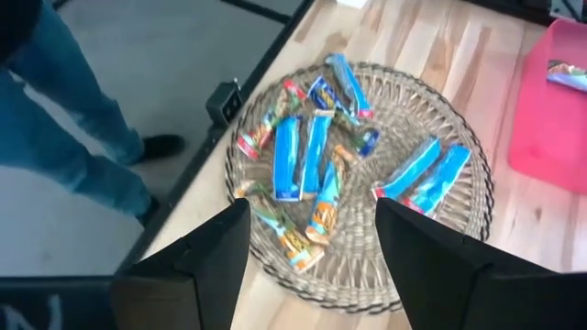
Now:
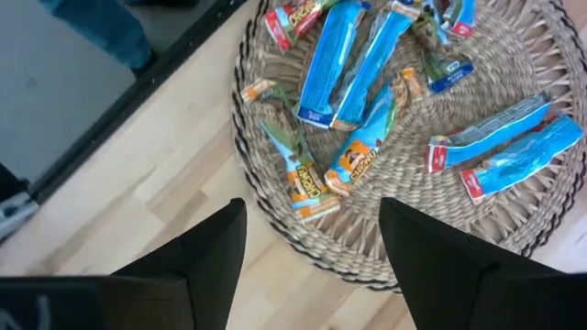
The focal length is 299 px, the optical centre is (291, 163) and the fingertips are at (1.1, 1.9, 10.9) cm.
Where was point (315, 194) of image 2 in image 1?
[303, 248]
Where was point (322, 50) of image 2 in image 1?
[279, 152]
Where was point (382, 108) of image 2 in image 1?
[330, 176]
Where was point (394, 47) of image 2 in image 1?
[326, 136]
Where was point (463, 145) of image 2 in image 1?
[392, 182]
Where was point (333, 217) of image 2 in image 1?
[324, 264]
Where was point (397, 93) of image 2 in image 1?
[336, 163]
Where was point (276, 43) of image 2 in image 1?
[248, 156]
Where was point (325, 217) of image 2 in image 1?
[317, 266]
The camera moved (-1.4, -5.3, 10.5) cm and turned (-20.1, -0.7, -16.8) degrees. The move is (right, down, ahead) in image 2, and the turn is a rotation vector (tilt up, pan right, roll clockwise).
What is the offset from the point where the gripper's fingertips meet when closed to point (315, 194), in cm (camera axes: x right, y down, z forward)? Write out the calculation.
Match in image 1: (303, 248)
Lens distortion: small
Without the rotation = (303, 248) rotated by (20.1, 0.7, 16.8) degrees = (297, 143)
Shift in y = 143 - 194 = -51 px
Pixels from centre = 143 - 163 = -20 px
Depth = (focal length * move down - pixels from centre * move ahead) / shift = (299 * (-5.3) - (-20) * 10.5) / (-51) = (-1584.7 - (-210)) / (-51) = -1374.7 / (-51) = 27.0 cm
Right of the camera = (x - centre x) * depth / focal length = (315 - 291) * 27.0 / 299 = 2.2 cm
Down from the camera = (y - centre y) * depth / focal length = (194 - 163) * 27.0 / 299 = 2.8 cm
From the fingertips = (right, down, depth) - fingertips = (2.2, 2.8, 27.0) - (1.1, 1.9, 10.9) = (1.1, 0.9, 16.1) cm
Would closing now pinch that exact spot? no
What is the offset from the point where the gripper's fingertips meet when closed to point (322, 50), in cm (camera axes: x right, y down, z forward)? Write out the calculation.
Match in image 1: (279, 152)
Lens distortion: small
Without the rotation = (279, 152) rotated by (20.1, 0.7, 16.8) degrees = (302, 40)
Shift in x = 302 - 322 = -20 px
Pixels from centre = 302 - 291 = 11 px
Depth = (focal length * move right - pixels from centre * move ahead) / shift = (299 * (-1.4) - 11 * 10.5) / (-20) = (-418.6 - 115.5) / (-20) = -534.1 / (-20) = 26.7 cm
Right of the camera = (x - centre x) * depth / focal length = (322 - 291) * 26.7 / 299 = 2.8 cm
Down from the camera = (y - centre y) * depth / focal length = (50 - 163) * 26.7 / 299 = -10.1 cm
From the fingertips = (right, down, depth) - fingertips = (2.8, -10.1, 26.7) - (1.1, 1.9, 10.9) = (1.7, -12.0, 15.8) cm
Would closing now pinch that exact spot? no
